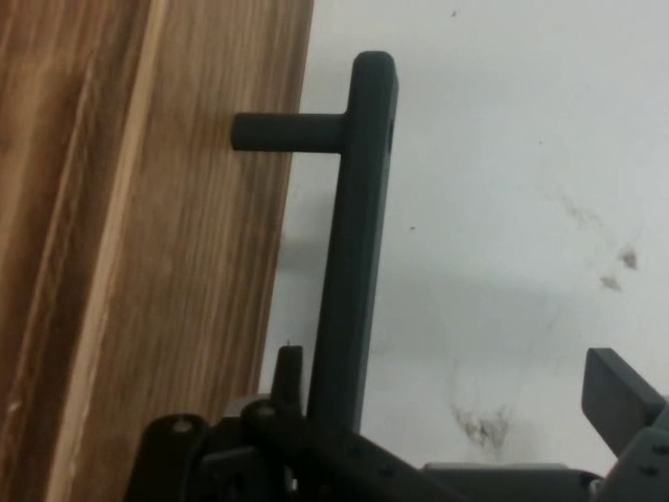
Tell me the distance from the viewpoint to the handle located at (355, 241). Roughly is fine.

8 inches.

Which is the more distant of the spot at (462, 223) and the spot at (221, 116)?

The spot at (462, 223).

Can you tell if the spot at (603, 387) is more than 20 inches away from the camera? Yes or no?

No.

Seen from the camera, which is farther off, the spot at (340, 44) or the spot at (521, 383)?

The spot at (340, 44).

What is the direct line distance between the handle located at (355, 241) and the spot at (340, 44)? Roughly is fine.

6 inches.

